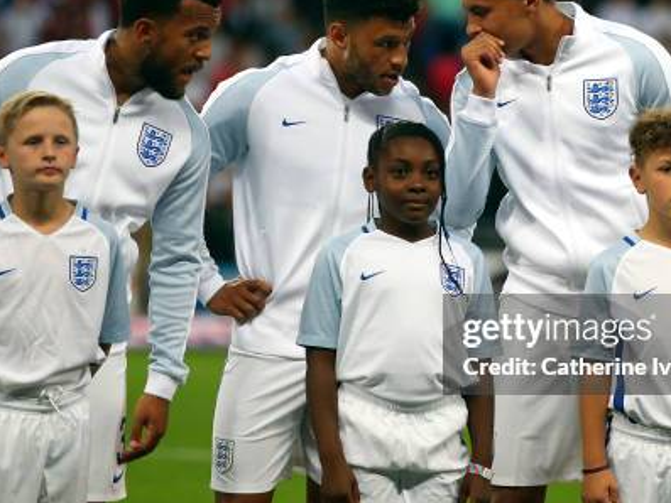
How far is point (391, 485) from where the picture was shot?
11254 mm

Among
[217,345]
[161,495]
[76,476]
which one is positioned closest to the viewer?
[76,476]

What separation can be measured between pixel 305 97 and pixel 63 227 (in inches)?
84.0

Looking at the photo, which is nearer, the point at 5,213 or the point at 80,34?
the point at 5,213

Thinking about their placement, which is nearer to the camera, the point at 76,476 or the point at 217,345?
the point at 76,476

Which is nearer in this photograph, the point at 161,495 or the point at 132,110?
the point at 132,110

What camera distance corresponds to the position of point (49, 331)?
11005mm

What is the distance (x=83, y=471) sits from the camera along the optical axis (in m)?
11.1

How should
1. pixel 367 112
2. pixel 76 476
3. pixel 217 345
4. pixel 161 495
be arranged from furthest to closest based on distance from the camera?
pixel 217 345 > pixel 161 495 > pixel 367 112 > pixel 76 476

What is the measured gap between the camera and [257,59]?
38.7 meters

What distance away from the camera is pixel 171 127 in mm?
12602

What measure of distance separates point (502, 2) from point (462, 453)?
209 centimetres

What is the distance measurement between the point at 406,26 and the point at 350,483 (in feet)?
6.96

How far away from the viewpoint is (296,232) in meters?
13.0

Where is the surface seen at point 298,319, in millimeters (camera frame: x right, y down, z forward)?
(-129, 238, 12940)

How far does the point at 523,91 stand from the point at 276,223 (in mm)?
988

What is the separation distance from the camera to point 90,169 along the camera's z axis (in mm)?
12330

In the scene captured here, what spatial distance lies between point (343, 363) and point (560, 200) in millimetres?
1676

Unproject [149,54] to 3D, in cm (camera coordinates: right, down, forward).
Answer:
(-62, -66, 1239)

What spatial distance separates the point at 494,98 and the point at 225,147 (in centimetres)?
168

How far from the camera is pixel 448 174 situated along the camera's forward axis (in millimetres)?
12349

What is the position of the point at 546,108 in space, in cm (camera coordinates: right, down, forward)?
(73, -49, 1281)

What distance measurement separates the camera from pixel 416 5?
12713 millimetres
